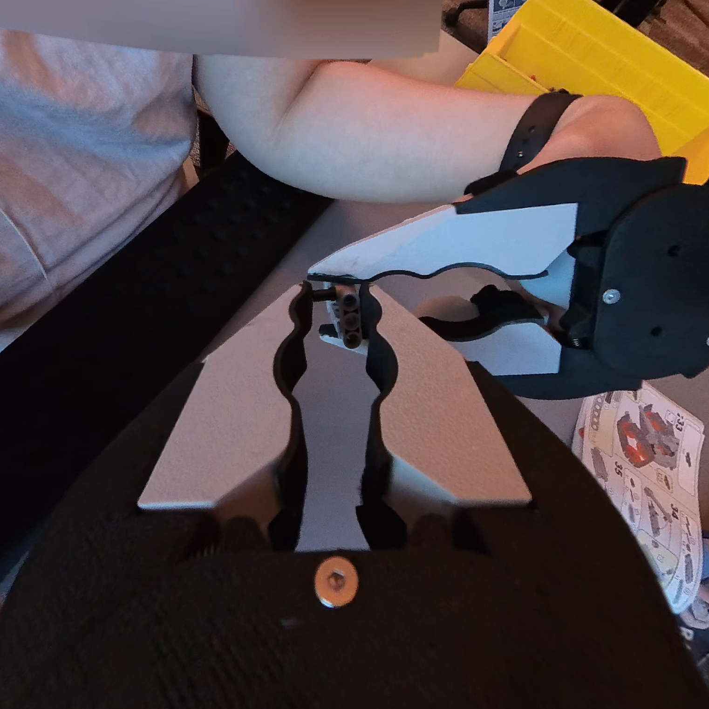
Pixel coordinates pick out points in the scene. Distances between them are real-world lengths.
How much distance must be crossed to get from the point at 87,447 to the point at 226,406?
0.22 metres

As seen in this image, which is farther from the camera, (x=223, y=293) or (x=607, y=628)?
(x=223, y=293)

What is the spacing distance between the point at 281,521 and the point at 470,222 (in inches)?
9.43

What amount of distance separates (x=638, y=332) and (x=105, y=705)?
6.80 inches

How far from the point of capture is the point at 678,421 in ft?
1.31

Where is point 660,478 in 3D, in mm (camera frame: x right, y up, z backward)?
(279, -110, -366)

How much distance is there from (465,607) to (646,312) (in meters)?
0.14

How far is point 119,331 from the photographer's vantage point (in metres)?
0.27

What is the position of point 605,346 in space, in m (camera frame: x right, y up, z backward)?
(0.096, 0.004, -0.148)

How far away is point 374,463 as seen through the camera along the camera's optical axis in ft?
0.26

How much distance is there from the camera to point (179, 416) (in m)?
0.08

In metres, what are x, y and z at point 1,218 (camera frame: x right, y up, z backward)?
(-0.201, 0.078, -0.200)

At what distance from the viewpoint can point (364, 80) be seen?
25.0cm

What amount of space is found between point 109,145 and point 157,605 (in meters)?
0.29

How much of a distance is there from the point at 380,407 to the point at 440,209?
0.09 m

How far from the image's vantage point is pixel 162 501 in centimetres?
6.6

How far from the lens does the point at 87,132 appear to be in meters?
0.22

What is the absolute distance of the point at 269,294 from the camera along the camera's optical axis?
324 millimetres

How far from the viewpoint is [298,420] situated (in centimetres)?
8.2
